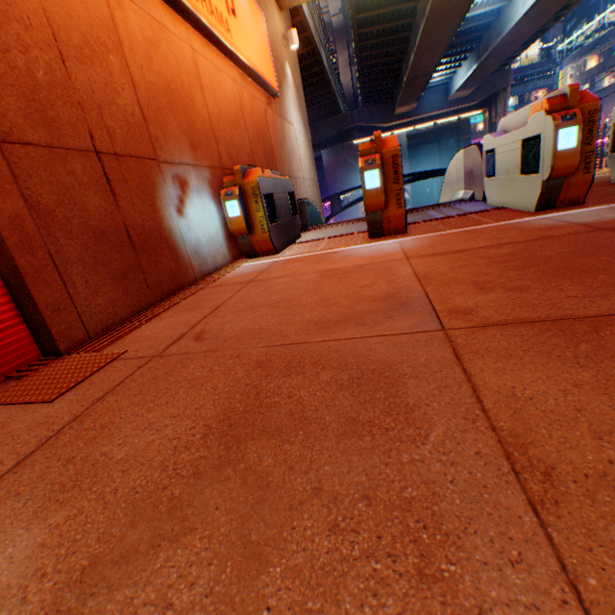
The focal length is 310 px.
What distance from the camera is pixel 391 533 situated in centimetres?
62

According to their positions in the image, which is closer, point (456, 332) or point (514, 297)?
point (456, 332)

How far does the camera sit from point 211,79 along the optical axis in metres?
4.51

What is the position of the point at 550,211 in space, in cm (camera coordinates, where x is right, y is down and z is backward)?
(275, -108, -349)

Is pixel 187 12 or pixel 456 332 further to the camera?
pixel 187 12

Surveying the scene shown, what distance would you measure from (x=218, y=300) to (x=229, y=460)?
6.27ft

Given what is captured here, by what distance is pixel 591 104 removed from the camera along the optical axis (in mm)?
3096

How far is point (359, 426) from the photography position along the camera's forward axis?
0.92 m

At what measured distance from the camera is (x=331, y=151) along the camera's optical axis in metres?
46.0

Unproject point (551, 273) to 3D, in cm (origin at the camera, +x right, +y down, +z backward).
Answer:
(140, -20, -176)

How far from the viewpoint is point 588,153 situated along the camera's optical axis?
10.6ft

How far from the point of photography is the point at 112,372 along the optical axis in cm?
164

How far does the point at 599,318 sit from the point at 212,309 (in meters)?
2.24

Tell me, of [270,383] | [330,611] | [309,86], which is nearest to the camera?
[330,611]

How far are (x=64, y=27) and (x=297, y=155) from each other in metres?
7.81

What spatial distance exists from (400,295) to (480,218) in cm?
286

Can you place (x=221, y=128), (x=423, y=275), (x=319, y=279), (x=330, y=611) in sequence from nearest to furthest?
(x=330, y=611), (x=423, y=275), (x=319, y=279), (x=221, y=128)

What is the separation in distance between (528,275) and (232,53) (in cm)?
559

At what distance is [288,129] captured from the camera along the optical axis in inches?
346

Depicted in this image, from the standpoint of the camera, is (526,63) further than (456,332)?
Yes

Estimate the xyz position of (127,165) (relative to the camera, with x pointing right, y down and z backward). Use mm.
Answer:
(-1603, -1261, -2736)

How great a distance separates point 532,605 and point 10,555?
1.10 m

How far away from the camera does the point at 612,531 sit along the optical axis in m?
0.55
